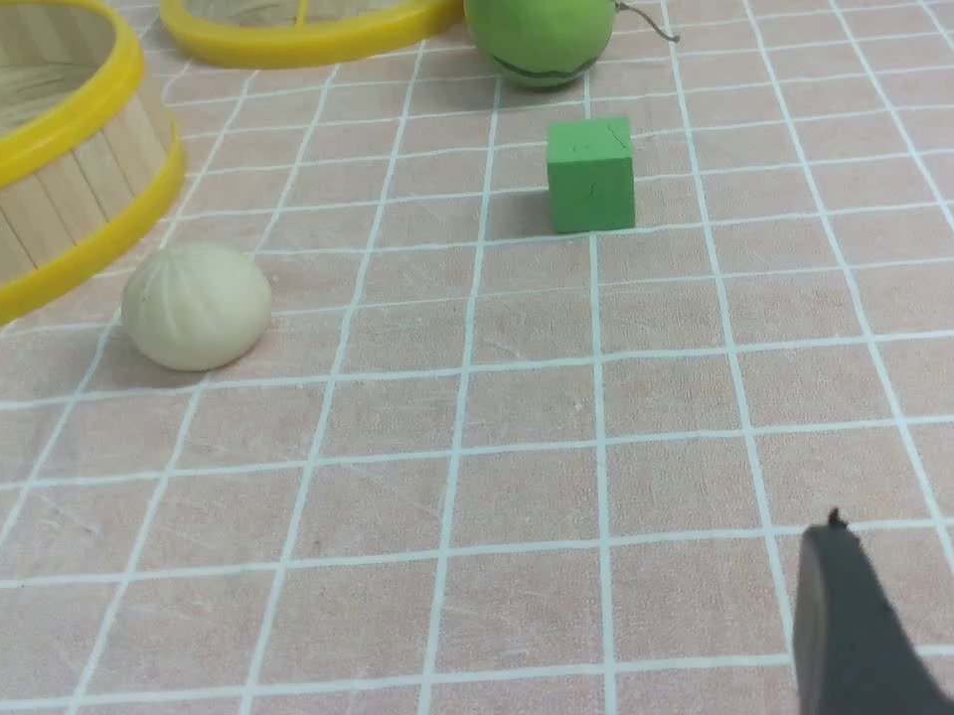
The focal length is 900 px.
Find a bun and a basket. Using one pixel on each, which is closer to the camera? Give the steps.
Bun: pixel (195, 305), depth ≈ 32.1 cm
Basket: pixel (42, 208), depth ≈ 36.5 cm
Depths: 32.1 < 36.5
Answer: bun
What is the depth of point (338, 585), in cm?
26.6
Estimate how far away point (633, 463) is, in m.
0.288
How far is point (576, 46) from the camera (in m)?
0.449
